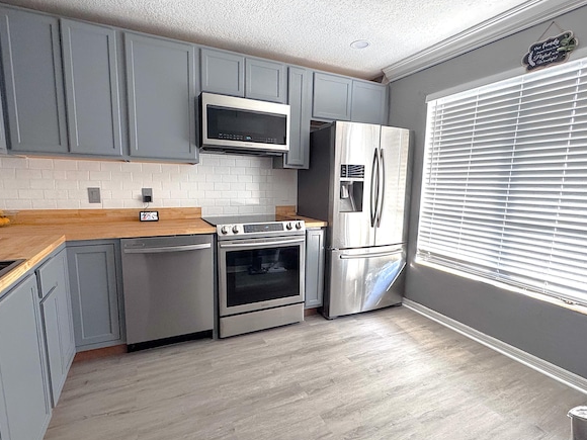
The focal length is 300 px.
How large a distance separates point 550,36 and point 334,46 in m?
1.53

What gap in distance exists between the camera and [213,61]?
2564mm

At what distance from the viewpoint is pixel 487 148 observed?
8.41 feet

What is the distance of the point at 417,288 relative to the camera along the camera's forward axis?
10.6 feet

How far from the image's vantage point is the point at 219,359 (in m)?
2.25

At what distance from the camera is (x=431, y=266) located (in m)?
3.07

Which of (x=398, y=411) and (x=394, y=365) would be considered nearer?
(x=398, y=411)

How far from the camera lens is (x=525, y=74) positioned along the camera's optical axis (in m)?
2.28

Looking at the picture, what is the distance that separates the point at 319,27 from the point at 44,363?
2846 mm

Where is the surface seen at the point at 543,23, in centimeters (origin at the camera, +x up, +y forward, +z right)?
(135, 218, 172)

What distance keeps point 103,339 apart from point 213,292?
840mm

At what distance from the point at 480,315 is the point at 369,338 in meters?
0.96

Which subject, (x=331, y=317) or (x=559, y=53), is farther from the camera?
(x=331, y=317)

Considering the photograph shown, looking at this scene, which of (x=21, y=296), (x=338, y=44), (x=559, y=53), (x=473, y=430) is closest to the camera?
(x=21, y=296)

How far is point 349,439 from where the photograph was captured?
158 cm

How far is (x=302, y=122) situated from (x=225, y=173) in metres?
0.92

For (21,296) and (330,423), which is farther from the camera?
(330,423)

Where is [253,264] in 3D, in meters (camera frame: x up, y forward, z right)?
(-0.39, 2.62, -0.35)

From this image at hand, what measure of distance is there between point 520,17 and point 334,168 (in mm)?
1663

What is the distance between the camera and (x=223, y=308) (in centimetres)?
251

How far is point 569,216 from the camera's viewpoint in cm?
210

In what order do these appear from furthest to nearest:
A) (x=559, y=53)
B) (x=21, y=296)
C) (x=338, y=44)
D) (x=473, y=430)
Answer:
(x=338, y=44)
(x=559, y=53)
(x=473, y=430)
(x=21, y=296)

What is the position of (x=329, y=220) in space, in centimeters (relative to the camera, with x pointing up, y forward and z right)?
(0, 289, 34)
